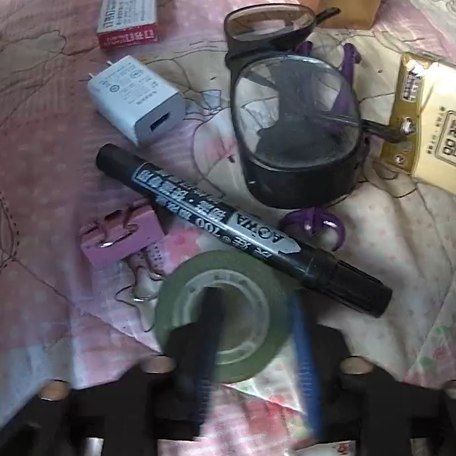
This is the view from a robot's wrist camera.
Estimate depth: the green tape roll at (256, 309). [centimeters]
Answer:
11.2 centimeters
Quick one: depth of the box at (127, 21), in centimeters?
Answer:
17.4 centimeters
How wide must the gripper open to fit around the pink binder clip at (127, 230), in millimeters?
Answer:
18 millimeters
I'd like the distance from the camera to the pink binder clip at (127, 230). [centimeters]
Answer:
13.0 centimeters
